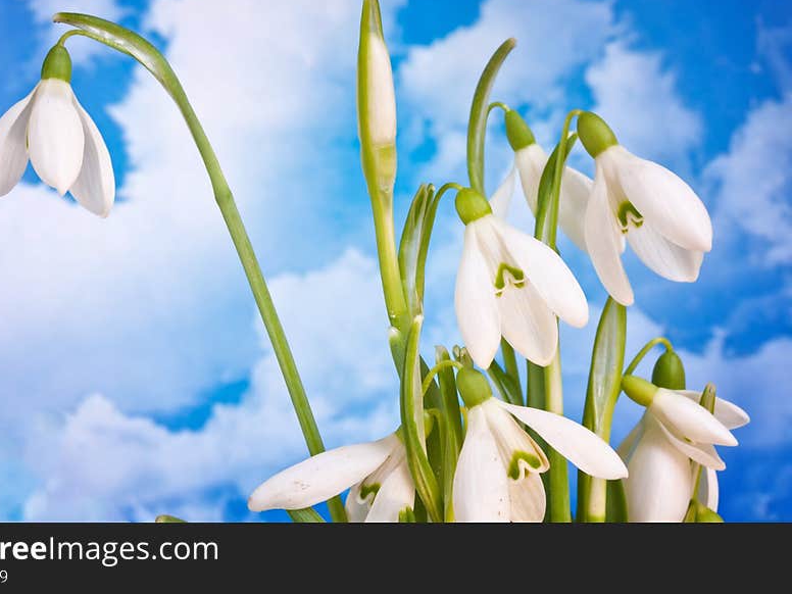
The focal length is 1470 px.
What's the spatial distance between the closed snowdrop bud at 375,99 and the green leaf at 601,402?
(1) 3.2 cm
(2) 5.5 cm
(3) 16.7 cm
(4) 9.6 cm
(2) 5.5 cm
What is the distance between the camera and the closed snowdrop bud at 375,99?
(1) 20.8 cm
(2) 13.7 cm
(3) 9.1 cm
(1) 20.8 cm
How far is the point at 496,434 to the white flower bell at 640,214?
(1) 6.4 cm
(2) 3.9 cm
(3) 2.4 cm
(4) 10.5 cm
(2) 3.9 cm
What depth does the camera see the green leaf at 601,402 at?
(1) 21.4 cm
(2) 46.6 cm
(1) 21.4 cm
What is the depth value of the white flower bell at 640,214?
(1) 12.4 cm
(2) 35.9 cm
(3) 21.1 cm
(3) 21.1 cm
Quick one: depth of the point at 571,305?
(1) 19.7 cm
(2) 12.9 cm
(1) 19.7 cm
What depth would a depth sensor at the camera report for the curved stem at 225,204?
(1) 45.9 cm
(2) 94.3 cm
(3) 22.3 cm
(4) 10.8 cm
(3) 22.3 cm
